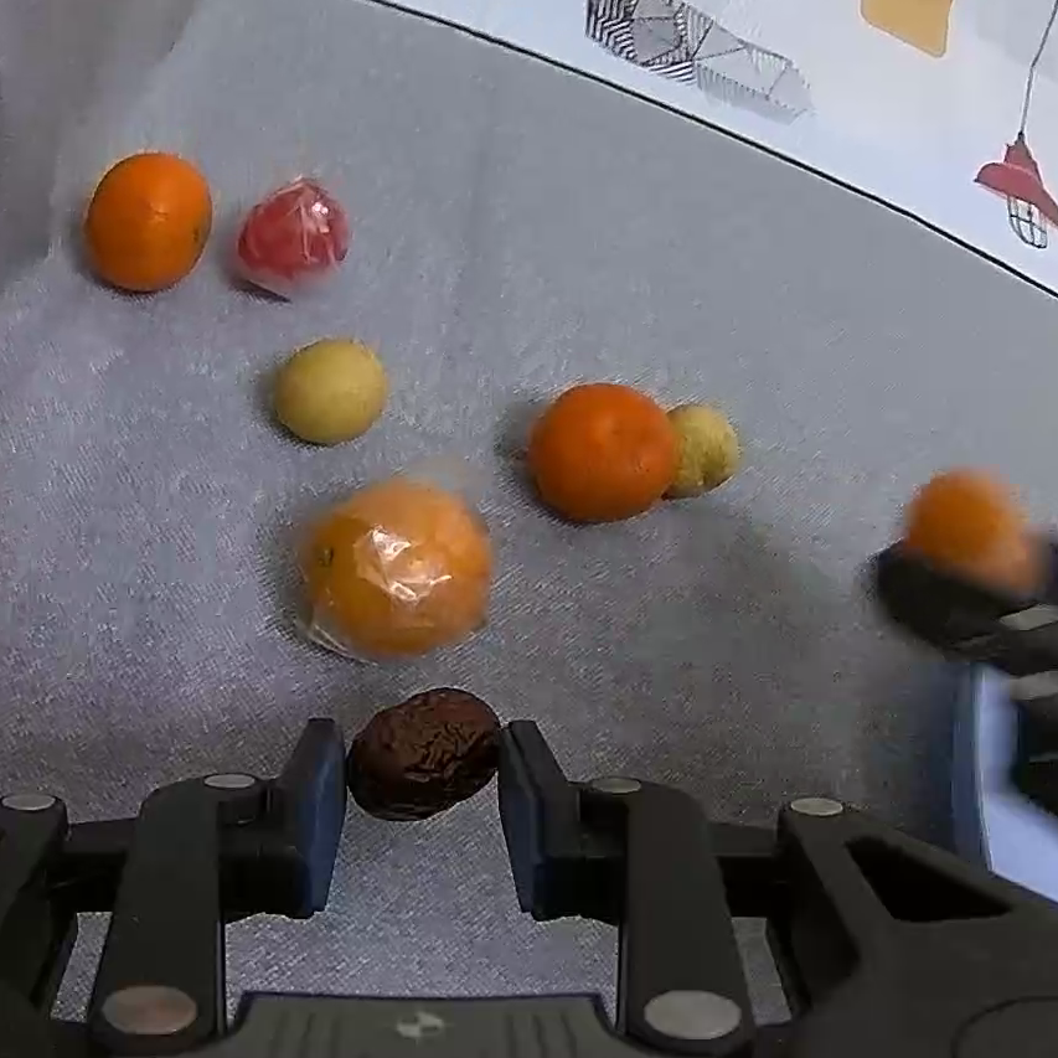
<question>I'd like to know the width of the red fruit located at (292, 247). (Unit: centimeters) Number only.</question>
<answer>3.2</answer>
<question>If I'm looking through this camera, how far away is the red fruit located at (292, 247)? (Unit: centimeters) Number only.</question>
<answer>23.5</answer>
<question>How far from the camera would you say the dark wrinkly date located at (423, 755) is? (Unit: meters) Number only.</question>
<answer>0.144</answer>
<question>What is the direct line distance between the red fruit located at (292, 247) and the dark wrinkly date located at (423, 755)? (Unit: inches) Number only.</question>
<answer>5.8</answer>
